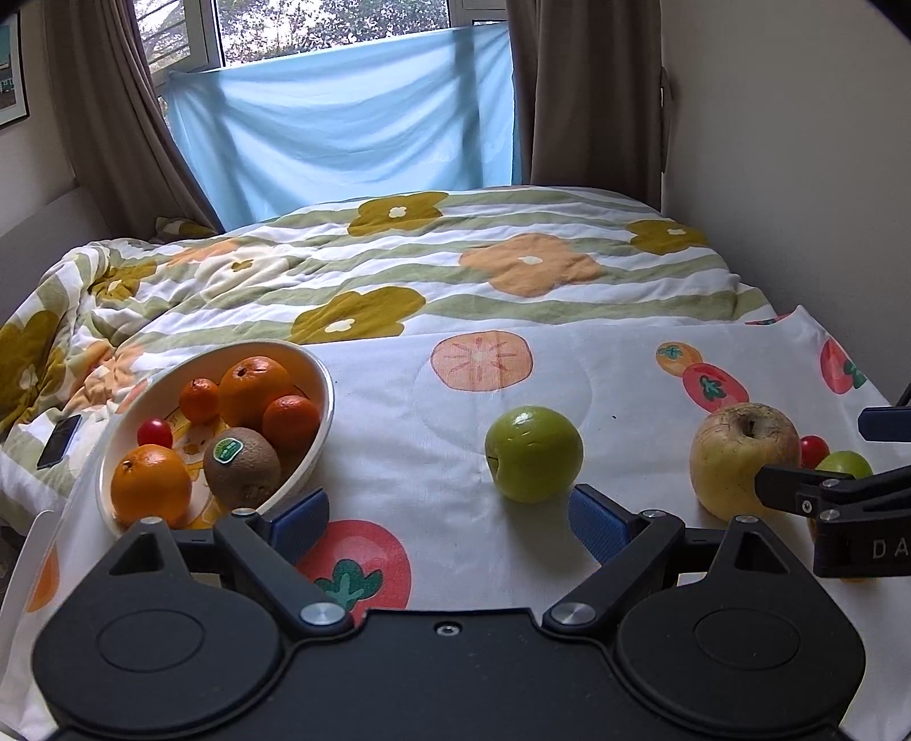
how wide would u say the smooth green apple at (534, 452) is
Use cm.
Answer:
5.3 cm
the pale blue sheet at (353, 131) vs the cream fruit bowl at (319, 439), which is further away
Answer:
the pale blue sheet
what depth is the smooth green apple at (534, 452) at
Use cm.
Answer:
21.6 cm
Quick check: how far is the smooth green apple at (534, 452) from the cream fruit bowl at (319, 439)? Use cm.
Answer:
12.3 cm
